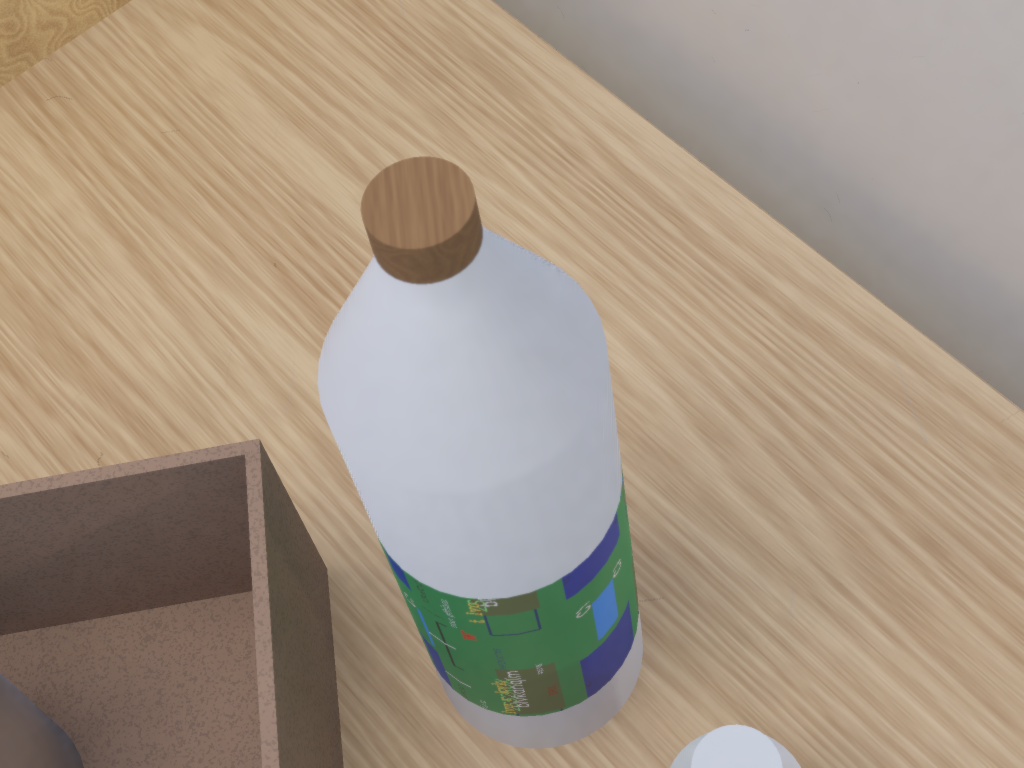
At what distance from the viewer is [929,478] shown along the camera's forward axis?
27.28 inches

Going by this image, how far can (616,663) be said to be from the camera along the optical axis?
24.22 inches

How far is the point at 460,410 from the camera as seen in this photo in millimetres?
439

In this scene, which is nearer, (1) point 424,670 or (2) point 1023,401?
(1) point 424,670

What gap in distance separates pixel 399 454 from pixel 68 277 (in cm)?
41.2

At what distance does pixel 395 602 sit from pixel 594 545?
0.631ft

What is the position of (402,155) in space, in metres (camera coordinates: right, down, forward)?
(-0.057, -0.119, 0.822)

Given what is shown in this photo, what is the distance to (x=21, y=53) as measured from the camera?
2.876ft

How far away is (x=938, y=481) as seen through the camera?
692 millimetres

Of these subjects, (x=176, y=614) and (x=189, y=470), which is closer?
(x=189, y=470)

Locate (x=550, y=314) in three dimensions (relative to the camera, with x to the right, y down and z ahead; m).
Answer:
(0.011, -0.020, 0.448)

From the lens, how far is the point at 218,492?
621 mm

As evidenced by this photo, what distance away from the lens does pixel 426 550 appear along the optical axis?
49.5cm

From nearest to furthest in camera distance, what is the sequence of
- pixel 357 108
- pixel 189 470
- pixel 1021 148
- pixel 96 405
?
pixel 189 470
pixel 1021 148
pixel 96 405
pixel 357 108

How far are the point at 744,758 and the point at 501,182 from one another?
1.215 ft

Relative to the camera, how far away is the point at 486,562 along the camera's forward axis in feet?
1.624

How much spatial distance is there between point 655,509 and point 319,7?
1.201 ft
